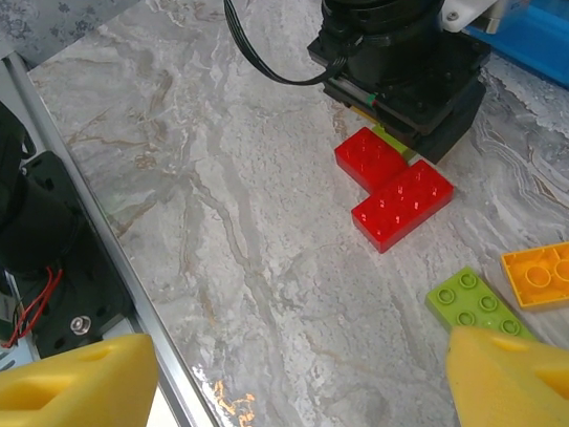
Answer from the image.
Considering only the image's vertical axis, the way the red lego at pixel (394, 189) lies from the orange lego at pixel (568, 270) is up.
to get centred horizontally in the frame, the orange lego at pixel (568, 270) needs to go left.
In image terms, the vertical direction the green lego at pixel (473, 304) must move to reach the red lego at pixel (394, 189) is up.
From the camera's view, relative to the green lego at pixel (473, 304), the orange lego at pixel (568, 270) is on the right.
